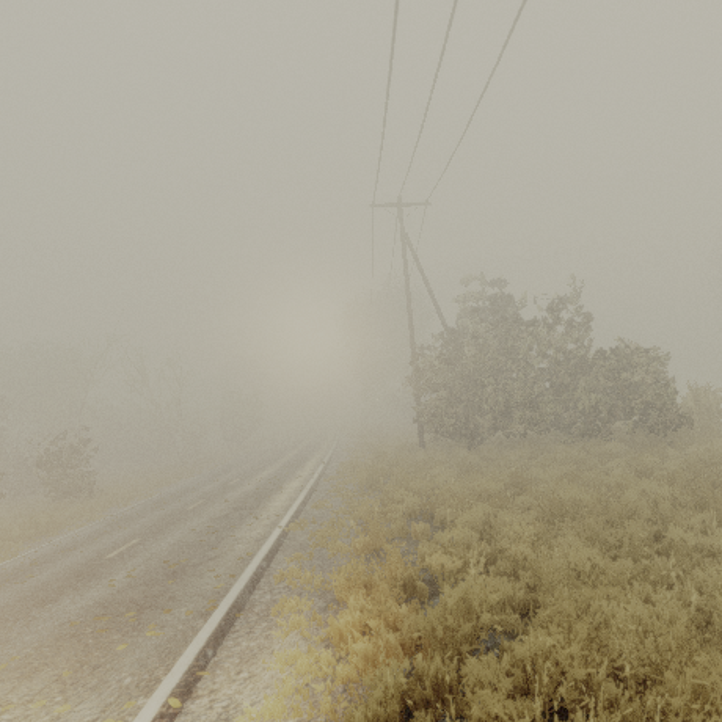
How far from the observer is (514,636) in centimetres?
532

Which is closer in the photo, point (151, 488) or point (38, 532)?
point (38, 532)

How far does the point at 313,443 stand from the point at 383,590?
3366cm

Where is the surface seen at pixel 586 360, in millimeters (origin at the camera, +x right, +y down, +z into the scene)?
(7955, 66, 17290)

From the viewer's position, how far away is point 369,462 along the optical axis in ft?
67.4

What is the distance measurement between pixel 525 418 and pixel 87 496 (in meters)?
20.9

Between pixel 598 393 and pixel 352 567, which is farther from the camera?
pixel 598 393

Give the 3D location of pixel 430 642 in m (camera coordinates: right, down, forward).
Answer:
(0.69, 2.78, 4.64)

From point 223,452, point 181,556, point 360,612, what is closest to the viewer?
point 360,612

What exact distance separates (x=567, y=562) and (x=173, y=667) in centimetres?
521

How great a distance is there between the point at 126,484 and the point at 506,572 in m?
27.8

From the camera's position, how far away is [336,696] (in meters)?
4.61

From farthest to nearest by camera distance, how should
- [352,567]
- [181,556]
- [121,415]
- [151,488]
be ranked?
[121,415] → [151,488] → [181,556] → [352,567]

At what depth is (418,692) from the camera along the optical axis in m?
4.02

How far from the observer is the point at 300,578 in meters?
8.22

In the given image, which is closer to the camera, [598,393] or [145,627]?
[145,627]

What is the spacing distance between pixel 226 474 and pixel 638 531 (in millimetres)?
21540

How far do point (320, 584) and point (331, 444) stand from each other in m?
28.1

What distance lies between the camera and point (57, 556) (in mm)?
12168

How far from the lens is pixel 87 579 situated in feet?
30.9

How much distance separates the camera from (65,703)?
16.3ft
